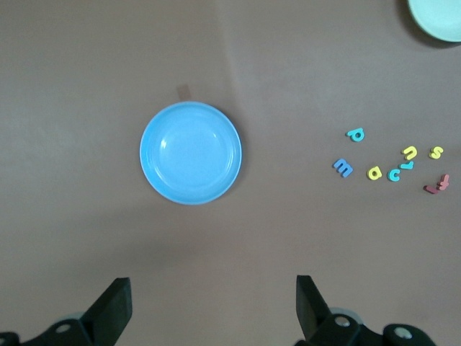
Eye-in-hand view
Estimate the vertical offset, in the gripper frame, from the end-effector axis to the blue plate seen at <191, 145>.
Up by 3.4 inches.
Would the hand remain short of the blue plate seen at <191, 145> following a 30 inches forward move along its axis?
No.
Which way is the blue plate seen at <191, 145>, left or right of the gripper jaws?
Left.
